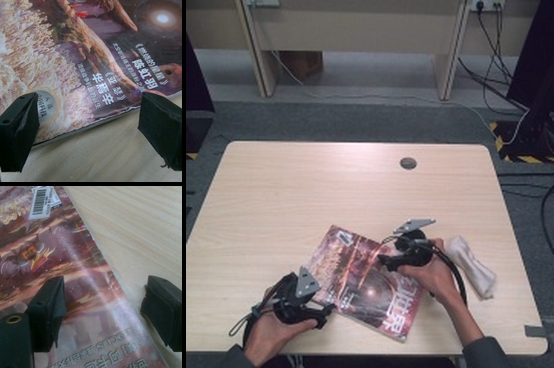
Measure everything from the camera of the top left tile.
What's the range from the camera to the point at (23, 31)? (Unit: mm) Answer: The camera is 133 mm from the point at (23, 31).
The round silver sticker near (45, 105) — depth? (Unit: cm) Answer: Roughly 10.1 cm.
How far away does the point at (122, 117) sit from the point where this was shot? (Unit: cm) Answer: The camera is 11.7 cm from the point at (122, 117).
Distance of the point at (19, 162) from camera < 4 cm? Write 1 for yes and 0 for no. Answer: 0
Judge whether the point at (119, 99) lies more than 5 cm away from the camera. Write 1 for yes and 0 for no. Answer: 1
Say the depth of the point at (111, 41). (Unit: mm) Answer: Around 135 mm.
